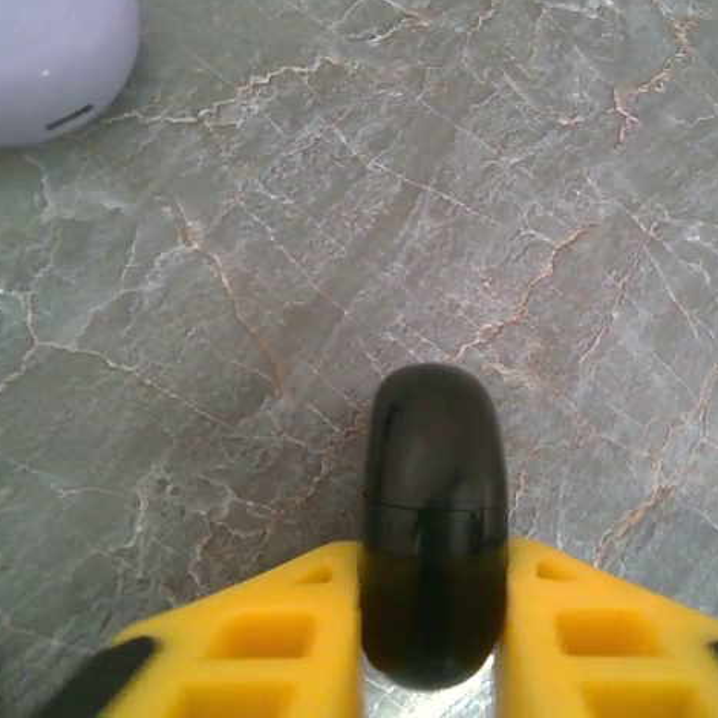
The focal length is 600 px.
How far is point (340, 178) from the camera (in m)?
0.127
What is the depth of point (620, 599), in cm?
6.8
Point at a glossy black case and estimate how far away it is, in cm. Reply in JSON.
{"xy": [434, 519], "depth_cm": 7.4}
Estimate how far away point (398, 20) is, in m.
0.136
